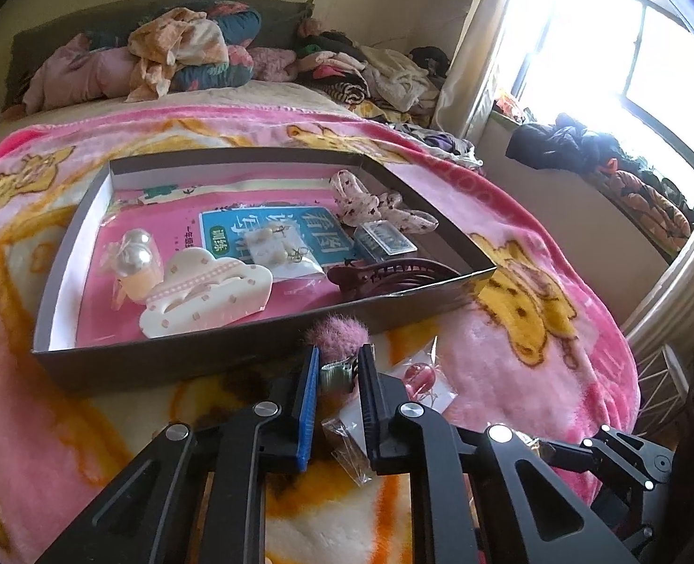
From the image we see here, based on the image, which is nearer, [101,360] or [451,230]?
[101,360]

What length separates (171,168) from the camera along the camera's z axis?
239mm

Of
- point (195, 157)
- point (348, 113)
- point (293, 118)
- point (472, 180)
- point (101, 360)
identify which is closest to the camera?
point (101, 360)

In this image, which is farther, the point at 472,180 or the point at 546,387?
the point at 472,180

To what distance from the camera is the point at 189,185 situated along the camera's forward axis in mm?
254

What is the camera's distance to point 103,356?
84 mm

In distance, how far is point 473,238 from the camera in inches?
12.97

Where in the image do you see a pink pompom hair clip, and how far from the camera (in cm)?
(335,336), 12.8 cm

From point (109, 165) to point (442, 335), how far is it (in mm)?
335

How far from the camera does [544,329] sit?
24.4cm

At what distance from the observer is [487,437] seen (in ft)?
0.212

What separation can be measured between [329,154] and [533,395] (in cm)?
32.5

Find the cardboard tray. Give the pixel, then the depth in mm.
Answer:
(225, 357), 121 mm

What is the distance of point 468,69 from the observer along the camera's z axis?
4.306 feet

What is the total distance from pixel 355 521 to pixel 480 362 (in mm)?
137

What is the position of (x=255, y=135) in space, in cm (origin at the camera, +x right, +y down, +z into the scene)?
(-15.0, -24.4, 42.2)

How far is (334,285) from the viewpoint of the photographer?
200 mm

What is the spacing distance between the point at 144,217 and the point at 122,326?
11.8 cm

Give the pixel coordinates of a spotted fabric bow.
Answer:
(375, 204)

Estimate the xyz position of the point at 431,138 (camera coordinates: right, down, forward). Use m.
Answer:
(0.442, -0.744, 1.327)
